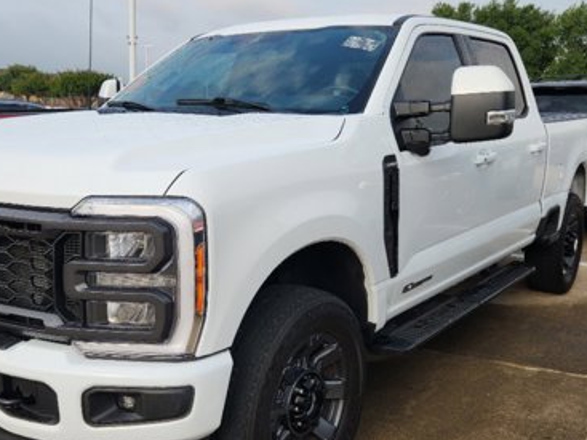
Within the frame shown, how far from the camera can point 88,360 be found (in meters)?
2.02

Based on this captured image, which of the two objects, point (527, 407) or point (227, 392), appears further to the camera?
point (527, 407)

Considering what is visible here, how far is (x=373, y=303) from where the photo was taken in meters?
2.98

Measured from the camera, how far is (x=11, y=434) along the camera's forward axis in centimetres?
219

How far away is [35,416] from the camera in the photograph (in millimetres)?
2060

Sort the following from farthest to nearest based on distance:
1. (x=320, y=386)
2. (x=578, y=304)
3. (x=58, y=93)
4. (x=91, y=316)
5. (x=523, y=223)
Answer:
(x=58, y=93), (x=578, y=304), (x=523, y=223), (x=320, y=386), (x=91, y=316)

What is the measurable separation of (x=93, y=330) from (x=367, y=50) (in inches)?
76.2

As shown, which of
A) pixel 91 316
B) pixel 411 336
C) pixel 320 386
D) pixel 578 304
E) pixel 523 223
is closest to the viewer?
pixel 91 316

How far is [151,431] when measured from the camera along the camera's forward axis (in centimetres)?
204

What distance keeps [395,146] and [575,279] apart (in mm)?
3737

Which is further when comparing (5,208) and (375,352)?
(375,352)

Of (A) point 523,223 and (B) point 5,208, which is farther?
(A) point 523,223

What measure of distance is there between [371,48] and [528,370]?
6.86ft

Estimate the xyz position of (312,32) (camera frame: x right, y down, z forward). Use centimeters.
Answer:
(9, -92, 359)

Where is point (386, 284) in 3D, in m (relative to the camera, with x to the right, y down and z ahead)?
(0.39, 0.27, 3.04)

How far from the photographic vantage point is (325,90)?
3192 mm

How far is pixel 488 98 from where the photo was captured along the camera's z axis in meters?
3.02

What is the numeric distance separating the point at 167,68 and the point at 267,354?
2199mm

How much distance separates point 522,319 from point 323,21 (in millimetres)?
2693

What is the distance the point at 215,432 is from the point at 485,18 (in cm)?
4573

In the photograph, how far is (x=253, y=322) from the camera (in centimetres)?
237

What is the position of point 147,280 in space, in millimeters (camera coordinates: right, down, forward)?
(-415, 173, 2013)

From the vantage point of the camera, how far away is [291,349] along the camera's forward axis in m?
2.39
